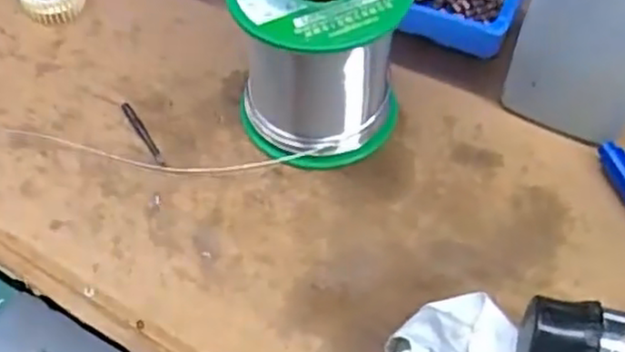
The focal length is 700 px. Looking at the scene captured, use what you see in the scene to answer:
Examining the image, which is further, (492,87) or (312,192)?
(492,87)

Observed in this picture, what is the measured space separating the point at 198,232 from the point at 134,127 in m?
0.065

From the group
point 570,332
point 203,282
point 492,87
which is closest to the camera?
point 570,332

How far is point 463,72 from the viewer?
1.098ft

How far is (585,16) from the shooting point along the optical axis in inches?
10.48

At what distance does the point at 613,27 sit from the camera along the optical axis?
0.873ft

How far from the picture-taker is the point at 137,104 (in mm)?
323

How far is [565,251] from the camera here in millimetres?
277

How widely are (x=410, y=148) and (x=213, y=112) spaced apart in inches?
3.52

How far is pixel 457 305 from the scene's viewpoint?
0.260 metres

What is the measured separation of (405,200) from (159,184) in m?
0.104

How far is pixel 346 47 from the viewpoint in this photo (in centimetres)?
25.1

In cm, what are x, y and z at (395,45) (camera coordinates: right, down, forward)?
(3.9, -6.1, 33.8)

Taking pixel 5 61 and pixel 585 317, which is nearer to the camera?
pixel 585 317

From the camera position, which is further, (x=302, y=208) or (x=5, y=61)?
(x=5, y=61)

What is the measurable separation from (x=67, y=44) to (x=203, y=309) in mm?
168

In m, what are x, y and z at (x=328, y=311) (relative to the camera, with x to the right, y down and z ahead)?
(0.006, 0.051, 0.261)

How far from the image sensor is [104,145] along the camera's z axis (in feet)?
1.011

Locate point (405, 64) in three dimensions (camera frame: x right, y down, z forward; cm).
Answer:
(4.4, -5.2, 33.8)

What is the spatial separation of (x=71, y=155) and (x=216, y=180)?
0.216 feet

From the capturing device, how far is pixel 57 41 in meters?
0.349

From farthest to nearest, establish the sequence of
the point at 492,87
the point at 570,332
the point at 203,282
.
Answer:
the point at 492,87 → the point at 203,282 → the point at 570,332

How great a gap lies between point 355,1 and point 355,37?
18mm
